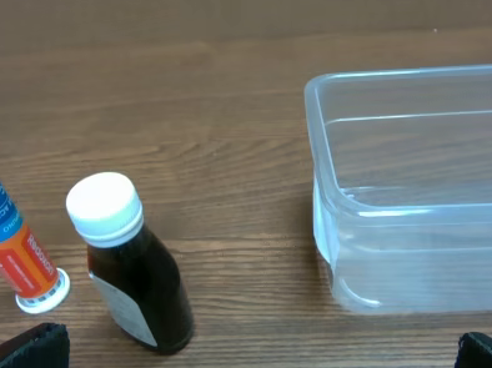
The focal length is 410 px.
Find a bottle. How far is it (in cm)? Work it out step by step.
Location: (132, 267)
Edges: (95, 284), (164, 246)
Apparent size = sqrt((164 - 95)^2 + (284 - 246)^2) = 79 px
True size: about 3.8 cm
Depth = focal length * true size / apparent size = 410 * 3.8 / 79 = 19.7 cm
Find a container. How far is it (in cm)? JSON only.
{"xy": [468, 222], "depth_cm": 18.4}
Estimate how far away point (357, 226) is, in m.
0.191
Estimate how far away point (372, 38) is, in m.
0.547
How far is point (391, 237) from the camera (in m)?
0.197
